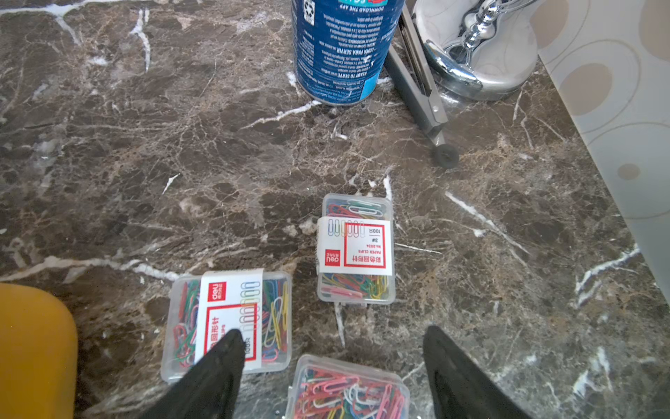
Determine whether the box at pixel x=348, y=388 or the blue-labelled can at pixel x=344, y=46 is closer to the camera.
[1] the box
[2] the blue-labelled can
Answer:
1
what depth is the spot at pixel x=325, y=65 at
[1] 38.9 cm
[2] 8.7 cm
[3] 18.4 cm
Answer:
3
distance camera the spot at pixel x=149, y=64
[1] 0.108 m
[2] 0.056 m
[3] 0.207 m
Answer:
3
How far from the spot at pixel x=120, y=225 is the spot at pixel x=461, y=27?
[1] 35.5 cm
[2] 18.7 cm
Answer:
1
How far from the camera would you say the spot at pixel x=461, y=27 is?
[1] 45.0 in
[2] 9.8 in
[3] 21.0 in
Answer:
2
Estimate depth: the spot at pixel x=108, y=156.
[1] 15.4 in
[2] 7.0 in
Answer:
2
